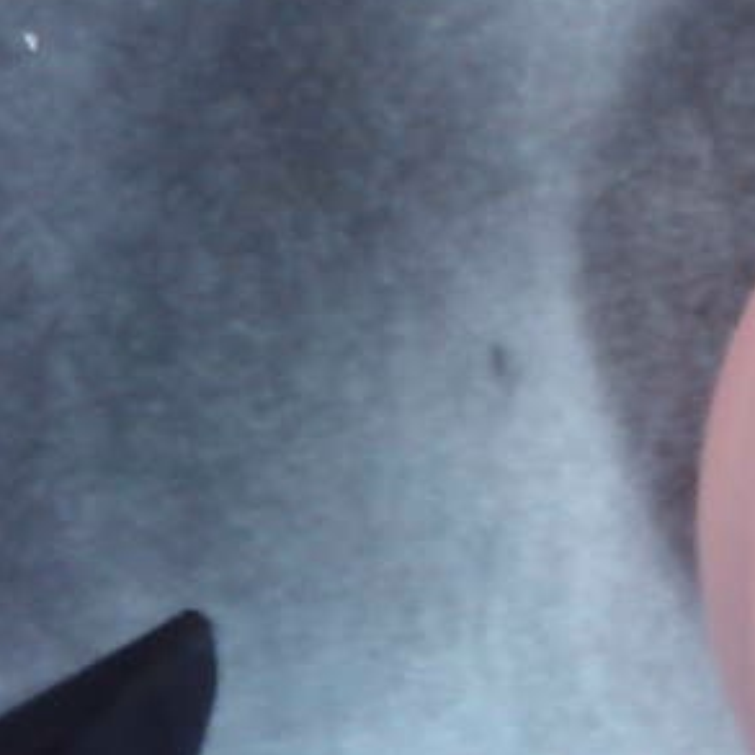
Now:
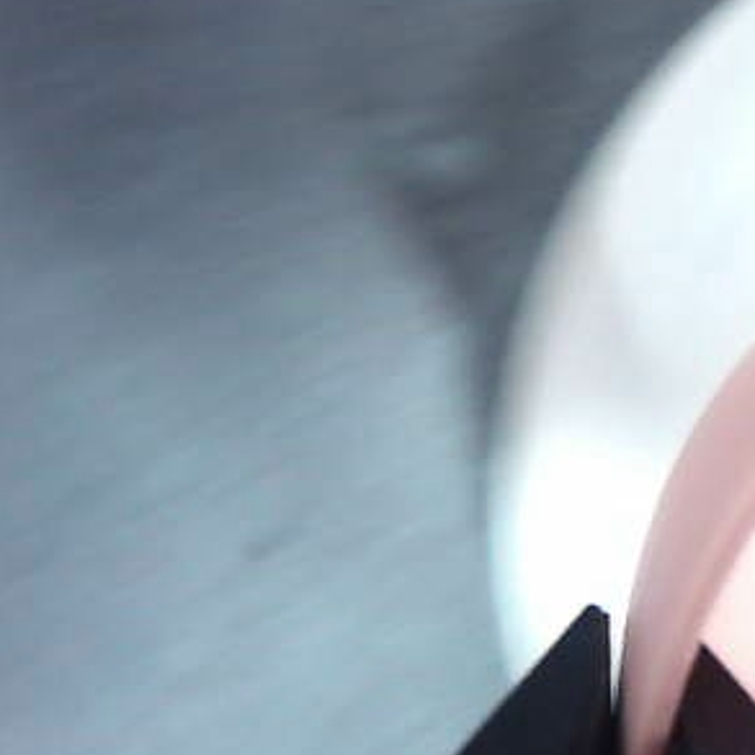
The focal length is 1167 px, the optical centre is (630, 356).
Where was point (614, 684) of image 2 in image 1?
on the gripper
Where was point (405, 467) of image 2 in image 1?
out of view
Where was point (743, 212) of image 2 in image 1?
out of view
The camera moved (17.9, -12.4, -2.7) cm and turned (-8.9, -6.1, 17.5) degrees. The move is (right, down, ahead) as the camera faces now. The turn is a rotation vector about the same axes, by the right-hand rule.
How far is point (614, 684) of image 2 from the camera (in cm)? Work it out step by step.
In image 1: it moves with the camera, so can't triangulate
Depth ~ 10.7 cm
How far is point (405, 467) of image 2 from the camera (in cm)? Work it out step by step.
In image 1: out of view, so can't triangulate
Depth ~ 20.1 cm
